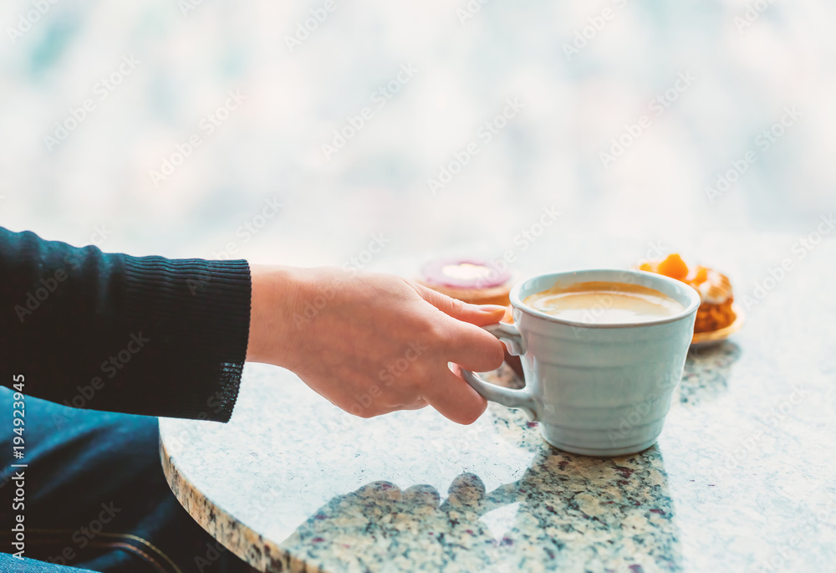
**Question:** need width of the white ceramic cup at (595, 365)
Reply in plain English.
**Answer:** The width of the white ceramic cup at (595, 365) is 97 millimeters.

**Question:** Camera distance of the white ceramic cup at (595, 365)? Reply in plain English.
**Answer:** Measured from the camera, the white ceramic cup at (595, 365) is 578 millimeters away.

